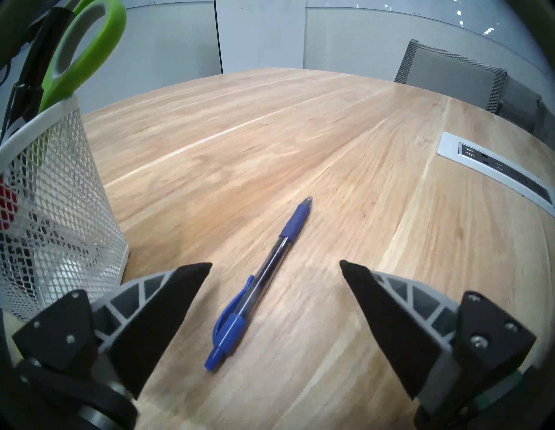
**Question:** Need depth of the point at (309, 103) from the camera. Use centimetres. Format: JSON
**Answer:** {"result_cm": 43}

**Question:** Need depth of the point at (386, 75) from the camera. Use centimetres. Format: JSON
**Answer:** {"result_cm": 208}

**Question:** Need depth of the point at (366, 313) from the camera. Use centimetres. Format: JSON
**Answer:** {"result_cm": 9}

